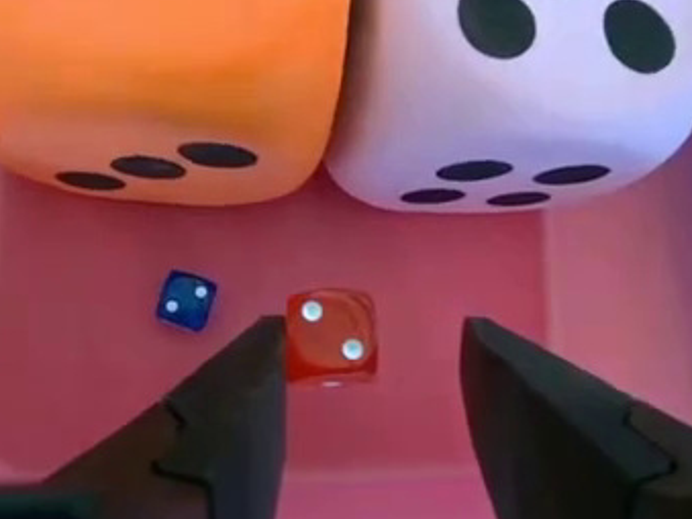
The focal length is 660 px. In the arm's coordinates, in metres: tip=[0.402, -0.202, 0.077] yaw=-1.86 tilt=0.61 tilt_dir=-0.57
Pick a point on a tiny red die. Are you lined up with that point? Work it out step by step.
Tiny red die: at (331, 338)
Spot straight below the gripper: (382, 348)
Gap right in the image: about -0.009 m
Gap up in the image: about 0.000 m
Image right, in the arm's axes = (cos(yaw), sin(yaw)) = (cos(-1.86), sin(-1.86)) = (-0.285, -0.958)
Image up, in the arm's axes = (-sin(yaw), cos(yaw)) = (0.958, -0.285)
Move = gap right * image right + gap up * image up = -0.009 * (-0.285, -0.958) + 0.000 * (0.958, -0.285) = (0.003, 0.009) m
New position = tip + move = (0.402, -0.202) + (0.003, 0.009) = (0.405, -0.193) m
Distance to move = sqrt(0.003^2 + 0.009^2) = 0.009 m
Lined up (within 0.02 m)? 0.009 < 0.02, so yes
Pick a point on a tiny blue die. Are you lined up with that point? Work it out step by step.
Tiny blue die: at (186, 297)
Spot straight below the gripper: (382, 348)
Gap right in the image: about -0.032 m
Gap up in the image: about 0.017 m
Image right, in the arm's axes = (cos(yaw), sin(yaw)) = (cos(-1.86), sin(-1.86)) = (-0.285, -0.958)
Image up, in the arm's axes = (-sin(yaw), cos(yaw)) = (0.958, -0.285)
Move = gap right * image right + gap up * image up = -0.032 * (-0.285, -0.958) + 0.017 * (0.958, -0.285) = (0.025, 0.026) m
New position = tip + move = (0.402, -0.202) + (0.025, 0.026) = (0.427, -0.176) m
Distance to move = sqrt(0.025^2 + 0.026^2) = 0.036 m
Lined up (within 0.02 m)? 0.036 >= 0.02, so no
